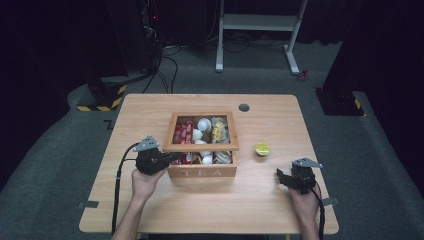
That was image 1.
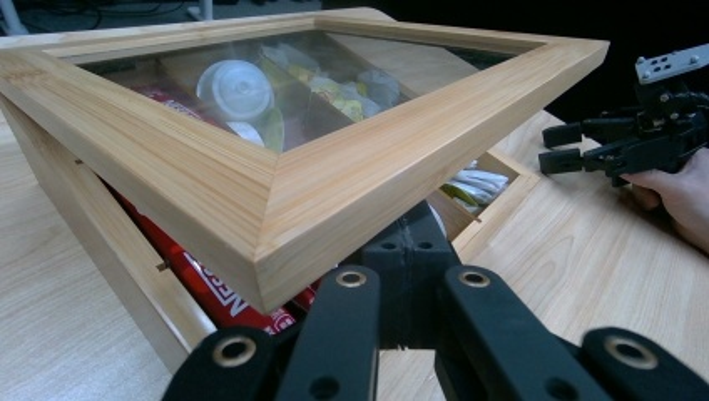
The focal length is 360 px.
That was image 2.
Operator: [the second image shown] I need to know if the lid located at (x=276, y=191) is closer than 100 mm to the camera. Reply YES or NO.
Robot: YES.
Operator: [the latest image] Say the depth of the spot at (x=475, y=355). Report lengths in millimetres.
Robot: Roughly 58 mm from the viewpoint.
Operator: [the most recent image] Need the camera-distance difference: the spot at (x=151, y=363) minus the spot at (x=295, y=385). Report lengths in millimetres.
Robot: by 131 mm
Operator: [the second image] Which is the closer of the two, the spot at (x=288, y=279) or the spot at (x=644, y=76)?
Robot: The spot at (x=288, y=279).
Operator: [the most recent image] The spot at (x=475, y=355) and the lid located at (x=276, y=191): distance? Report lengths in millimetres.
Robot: They're about 47 mm apart.
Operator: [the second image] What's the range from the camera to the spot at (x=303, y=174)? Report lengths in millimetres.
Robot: Approximately 78 mm.
